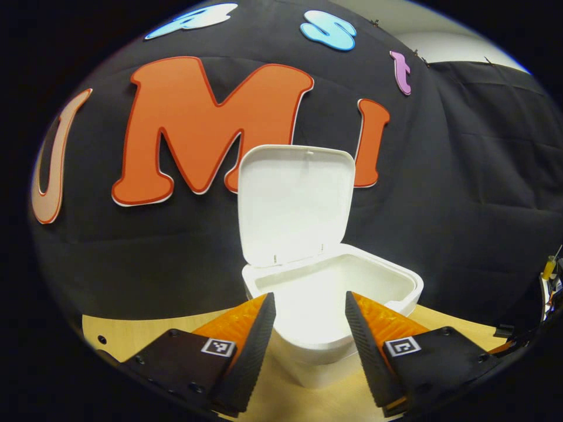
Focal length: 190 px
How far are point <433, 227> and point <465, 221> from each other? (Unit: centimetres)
approx. 15.0 cm

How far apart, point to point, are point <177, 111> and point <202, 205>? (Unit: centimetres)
approx. 19.2 cm

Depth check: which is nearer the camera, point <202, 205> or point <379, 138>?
point <202, 205>

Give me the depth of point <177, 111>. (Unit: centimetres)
approx. 23.2 cm

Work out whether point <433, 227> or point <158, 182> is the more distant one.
point <433, 227>

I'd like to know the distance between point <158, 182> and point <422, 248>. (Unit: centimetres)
approx. 84.2 cm

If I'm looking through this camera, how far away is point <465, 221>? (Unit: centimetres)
approx. 46.0 cm

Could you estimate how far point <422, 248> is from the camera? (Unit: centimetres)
approx. 57.1 cm

